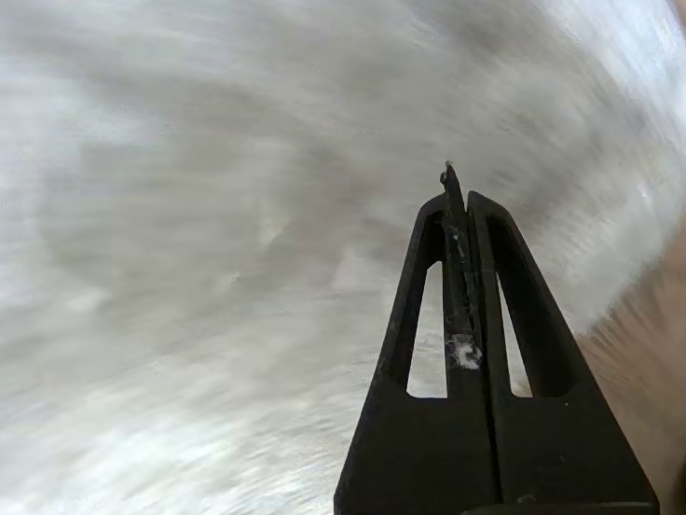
Between the rug at (x=186, y=179) and pixel (x=562, y=160), the greater distance from the camera belongs to pixel (x=562, y=160).
Between pixel (x=236, y=432) and pixel (x=65, y=61), the greater distance from the camera belongs to pixel (x=236, y=432).
Between pixel (x=341, y=76) and pixel (x=298, y=358), the greater distance from the camera belongs to pixel (x=298, y=358).
Pixel (x=87, y=332) sits 22.7 cm from the camera.
